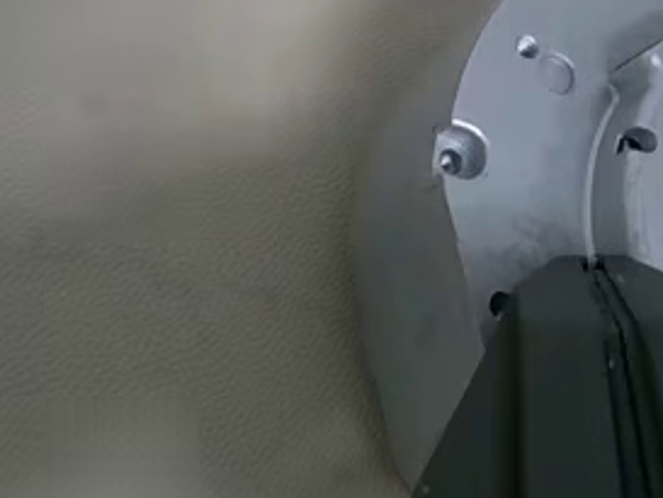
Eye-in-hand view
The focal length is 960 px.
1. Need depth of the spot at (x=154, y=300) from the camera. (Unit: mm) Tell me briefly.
Looking through the camera, the spot at (x=154, y=300) is about 114 mm away.
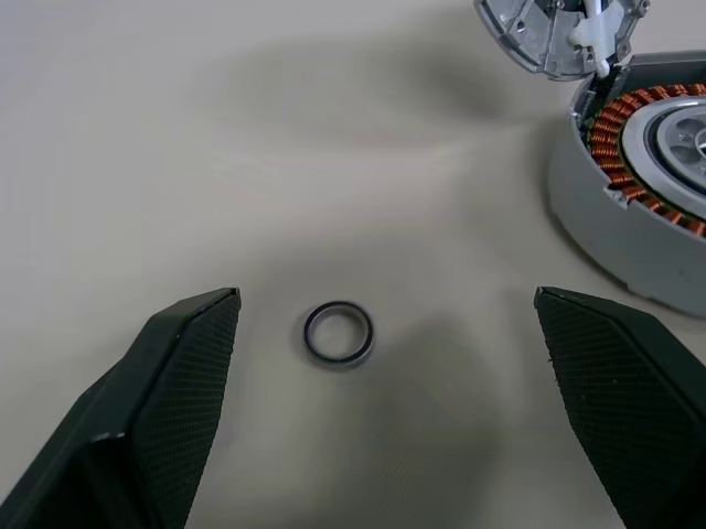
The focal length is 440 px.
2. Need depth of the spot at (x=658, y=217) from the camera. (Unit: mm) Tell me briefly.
Looking through the camera, the spot at (x=658, y=217) is about 105 mm away.
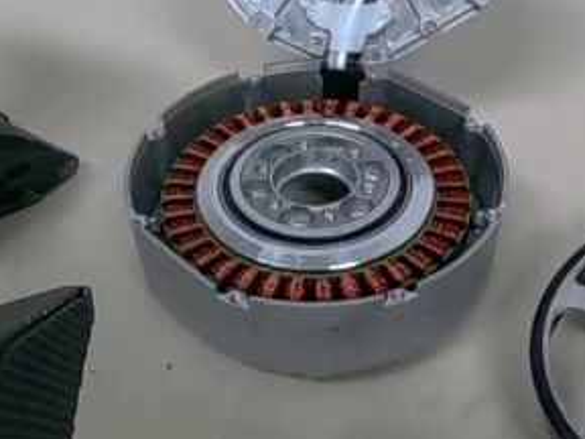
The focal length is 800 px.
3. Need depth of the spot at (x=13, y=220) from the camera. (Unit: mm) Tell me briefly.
Looking through the camera, the spot at (x=13, y=220) is about 226 mm away.
